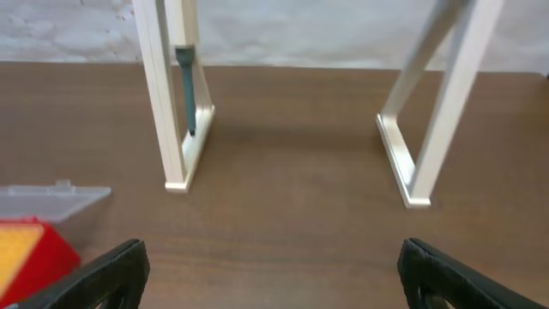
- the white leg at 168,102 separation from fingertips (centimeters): 22
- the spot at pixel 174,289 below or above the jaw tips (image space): below
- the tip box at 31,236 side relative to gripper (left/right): left
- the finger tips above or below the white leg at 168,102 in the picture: below
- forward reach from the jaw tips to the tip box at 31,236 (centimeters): 9
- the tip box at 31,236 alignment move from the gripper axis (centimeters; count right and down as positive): [-20, 9]
